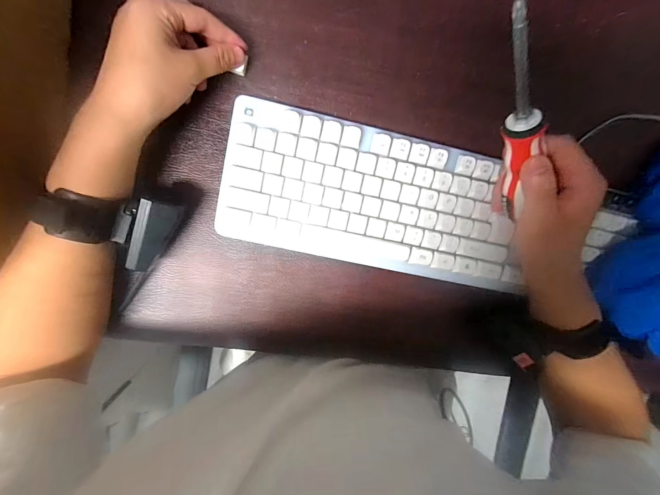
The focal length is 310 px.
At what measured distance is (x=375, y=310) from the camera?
333 millimetres

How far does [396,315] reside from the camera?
1.097 ft

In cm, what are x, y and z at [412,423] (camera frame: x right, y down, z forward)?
(6.8, 14.6, 25.7)

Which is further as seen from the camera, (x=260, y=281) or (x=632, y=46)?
(x=632, y=46)

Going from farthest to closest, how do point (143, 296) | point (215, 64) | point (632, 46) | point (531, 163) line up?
point (632, 46) → point (143, 296) → point (215, 64) → point (531, 163)

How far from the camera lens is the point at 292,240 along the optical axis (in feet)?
0.970

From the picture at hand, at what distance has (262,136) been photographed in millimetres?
277

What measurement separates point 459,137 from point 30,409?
40.8cm

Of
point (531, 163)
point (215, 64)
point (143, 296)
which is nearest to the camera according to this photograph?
point (531, 163)

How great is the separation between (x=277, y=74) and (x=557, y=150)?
244 mm

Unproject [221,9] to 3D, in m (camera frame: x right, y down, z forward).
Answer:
(-0.098, -0.216, 0.282)

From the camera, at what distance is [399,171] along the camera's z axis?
0.955 feet

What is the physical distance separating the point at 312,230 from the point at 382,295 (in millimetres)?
104

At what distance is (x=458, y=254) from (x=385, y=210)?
0.284 ft

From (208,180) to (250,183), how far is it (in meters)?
0.044

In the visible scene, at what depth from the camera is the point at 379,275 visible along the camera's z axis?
32.2 cm

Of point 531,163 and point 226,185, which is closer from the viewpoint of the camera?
point 531,163

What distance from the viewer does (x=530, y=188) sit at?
220mm

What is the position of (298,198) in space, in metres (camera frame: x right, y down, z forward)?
(-0.029, -0.046, 0.290)

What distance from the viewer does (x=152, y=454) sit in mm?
194

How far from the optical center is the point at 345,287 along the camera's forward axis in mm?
322

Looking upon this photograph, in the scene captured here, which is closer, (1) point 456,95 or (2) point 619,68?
(1) point 456,95

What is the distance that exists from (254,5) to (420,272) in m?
0.296
